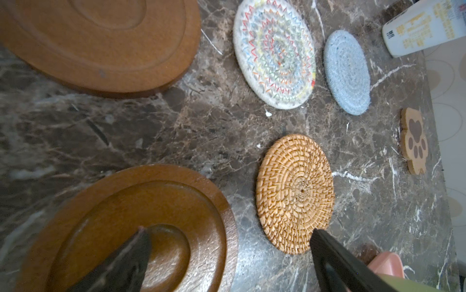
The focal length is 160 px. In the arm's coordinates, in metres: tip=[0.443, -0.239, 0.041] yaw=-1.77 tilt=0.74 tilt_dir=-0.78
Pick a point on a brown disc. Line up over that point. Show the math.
Brown disc: at (295, 194)
Where the gripper would land: (215, 228)
Error right in the picture ≈ 0.084 m
Error up in the picture ≈ 0.016 m
Picture right, in the arm's axes = (cos(yaw), sin(yaw)) = (cos(-1.77), sin(-1.77)) = (-0.198, -0.980)
Picture up, in the arm's axes = (-sin(yaw), cos(yaw)) = (0.980, -0.198)
Move = error right × picture right + error up × picture up = 0.084 × (-0.198, -0.980) + 0.016 × (0.980, -0.198) = (-0.001, -0.085) m
New position = tip + move = (0.443, -0.239) + (-0.001, -0.085) = (0.442, -0.324) m
Length of the move = √((-0.001)² + (-0.085)²) = 0.085 m
Lined up before moving (within 0.02 m)? 0.085 ≥ 0.02, so no
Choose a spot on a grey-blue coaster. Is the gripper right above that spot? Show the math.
Grey-blue coaster: at (347, 71)
Where the gripper would land: (215, 228)
Error right in the picture ≈ 0.183 m
Error up in the picture ≈ 0.157 m
Picture right, in the arm's axes = (cos(yaw), sin(yaw)) = (cos(-1.77), sin(-1.77)) = (-0.198, -0.980)
Picture up, in the arm's axes = (-sin(yaw), cos(yaw)) = (0.980, -0.198)
Move = error right × picture right + error up × picture up = 0.183 × (-0.198, -0.980) + 0.157 × (0.980, -0.198) = (0.118, -0.210) m
New position = tip + move = (0.443, -0.239) + (0.118, -0.210) = (0.561, -0.449) m
Length of the move = √(0.118² + (-0.210)²) = 0.241 m
Lined up (within 0.02 m)? 0.241 ≥ 0.02, so no
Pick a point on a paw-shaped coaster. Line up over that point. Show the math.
Paw-shaped coaster: at (415, 150)
Where the gripper would land: (215, 228)
Error right in the picture ≈ 0.407 m
Error up in the picture ≈ 0.071 m
Picture right, in the arm's axes = (cos(yaw), sin(yaw)) = (cos(-1.77), sin(-1.77)) = (-0.198, -0.980)
Picture up, in the arm's axes = (-sin(yaw), cos(yaw)) = (0.980, -0.198)
Move = error right × picture right + error up × picture up = 0.407 × (-0.198, -0.980) + 0.071 × (0.980, -0.198) = (-0.011, -0.413) m
New position = tip + move = (0.443, -0.239) + (-0.011, -0.413) = (0.432, -0.652) m
Length of the move = √((-0.011)² + (-0.413)²) = 0.413 m
Lined up before moving (within 0.02 m)? 0.413 ≥ 0.02, so no
